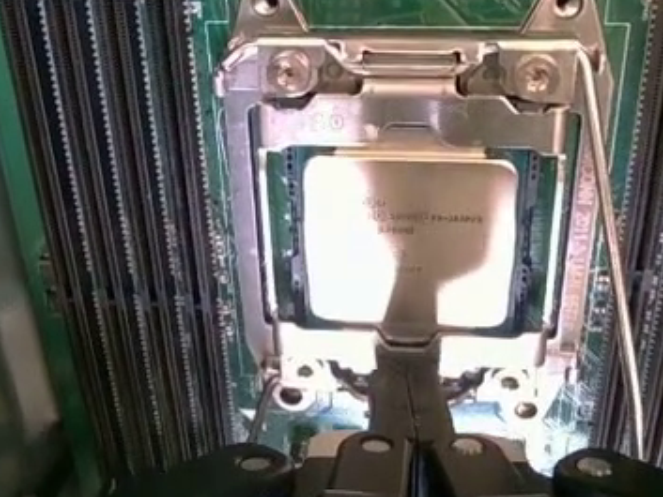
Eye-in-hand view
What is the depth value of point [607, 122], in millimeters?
Somewhere near 141 mm.
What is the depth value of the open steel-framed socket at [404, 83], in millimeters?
Somewhere near 139 mm.
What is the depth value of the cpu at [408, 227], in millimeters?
Somewhere near 151 mm.
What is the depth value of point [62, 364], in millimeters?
Somewhere near 193 mm.
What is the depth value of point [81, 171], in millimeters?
Somewhere near 160 mm.
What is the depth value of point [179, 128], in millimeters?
Somewhere near 153 mm.
